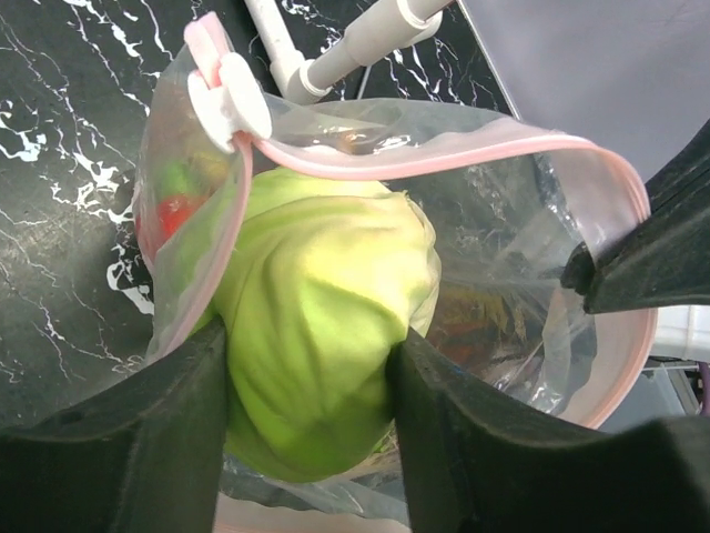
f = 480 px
The distance from the camera to pixel (265, 376) is 0.13 m.
Pixel (190, 449) appears at a camera distance of 0.09 m.
Measured in 3D, the distance from pixel (275, 406) to pixel (190, 449) is 0.04 m.
In camera coordinates, pixel (389, 281) has a depth of 0.12 m.
Seen from the camera, of pixel (46, 28) and pixel (193, 280) the further one is pixel (46, 28).
